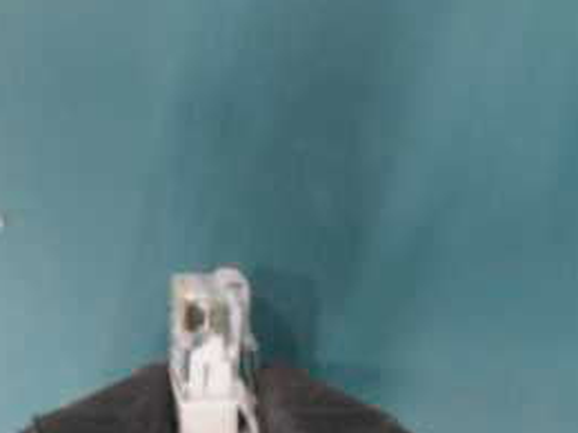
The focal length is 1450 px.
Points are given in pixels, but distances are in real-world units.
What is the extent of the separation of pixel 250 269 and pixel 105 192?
0.063 feet

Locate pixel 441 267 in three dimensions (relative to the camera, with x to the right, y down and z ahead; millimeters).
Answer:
(18, 6, 172)

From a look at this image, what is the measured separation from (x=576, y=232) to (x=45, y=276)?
0.062 metres

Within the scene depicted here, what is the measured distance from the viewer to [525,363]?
173mm

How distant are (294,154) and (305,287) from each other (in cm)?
1.6

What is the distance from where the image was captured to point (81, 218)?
0.165 m

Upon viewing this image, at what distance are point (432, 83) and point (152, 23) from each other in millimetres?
33

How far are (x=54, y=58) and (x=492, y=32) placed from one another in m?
0.050

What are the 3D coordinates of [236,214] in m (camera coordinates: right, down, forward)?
(-0.006, 0.000, 0.169)

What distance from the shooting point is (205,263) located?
0.551 feet

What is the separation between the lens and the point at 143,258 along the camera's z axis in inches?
6.57

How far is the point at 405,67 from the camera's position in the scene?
0.560ft

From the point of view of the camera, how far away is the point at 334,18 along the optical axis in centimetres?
17.0

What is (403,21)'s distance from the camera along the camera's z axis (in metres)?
0.171

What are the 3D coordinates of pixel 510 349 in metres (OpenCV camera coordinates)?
(0.026, 0.016, 0.173)

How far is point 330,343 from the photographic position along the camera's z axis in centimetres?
17.2

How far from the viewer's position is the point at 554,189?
0.565 feet

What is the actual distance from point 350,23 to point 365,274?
0.029 meters
